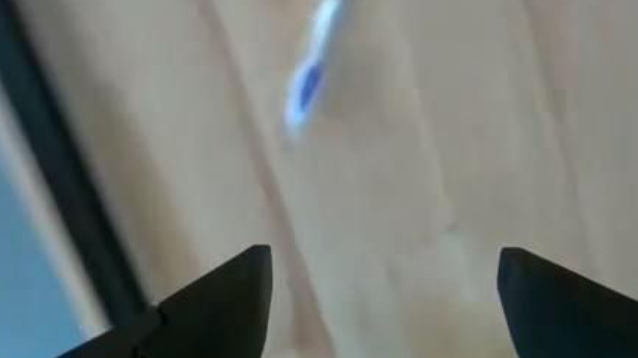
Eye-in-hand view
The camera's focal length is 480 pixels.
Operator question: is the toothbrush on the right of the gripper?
nope
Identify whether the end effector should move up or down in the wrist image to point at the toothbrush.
up
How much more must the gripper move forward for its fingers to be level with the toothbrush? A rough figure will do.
roughly 16 cm
